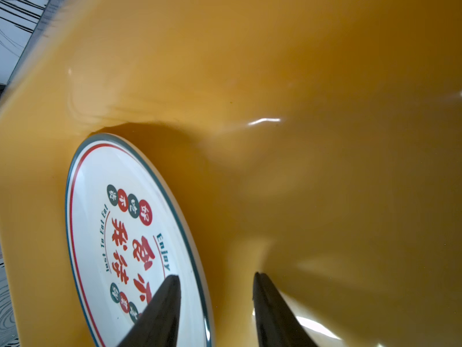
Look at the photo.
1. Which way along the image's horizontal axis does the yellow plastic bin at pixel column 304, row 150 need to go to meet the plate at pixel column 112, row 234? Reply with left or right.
Left
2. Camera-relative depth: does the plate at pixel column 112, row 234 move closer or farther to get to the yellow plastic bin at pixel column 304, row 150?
Closer
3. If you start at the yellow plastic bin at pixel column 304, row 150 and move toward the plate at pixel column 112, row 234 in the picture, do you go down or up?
Down
